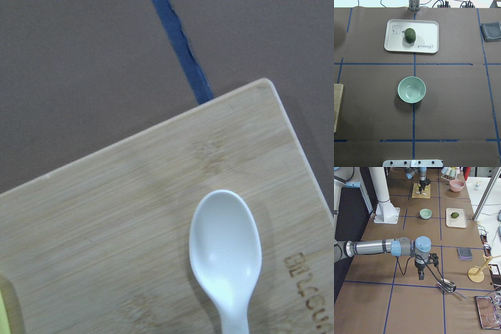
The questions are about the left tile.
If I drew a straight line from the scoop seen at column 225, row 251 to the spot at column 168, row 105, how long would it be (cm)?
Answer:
8.5
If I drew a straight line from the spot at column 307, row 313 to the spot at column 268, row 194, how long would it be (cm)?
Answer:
6.4
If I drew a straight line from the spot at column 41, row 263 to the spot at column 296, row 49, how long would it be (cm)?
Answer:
18.1
